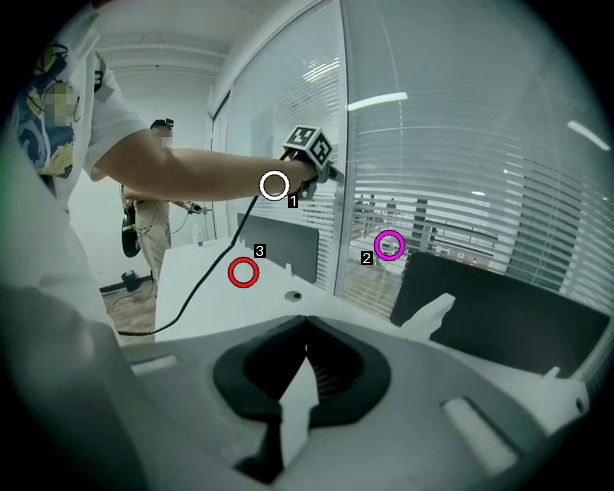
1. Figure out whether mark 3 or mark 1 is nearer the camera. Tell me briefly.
In the depth comparison of mark 1 and mark 3, the closer one is mark 1.
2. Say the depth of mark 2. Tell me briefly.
From where the picture was taken, mark 2 is about 40.1cm away.
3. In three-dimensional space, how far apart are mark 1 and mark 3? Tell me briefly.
The real-world distance between mark 1 and mark 3 is approximately 57.2cm.
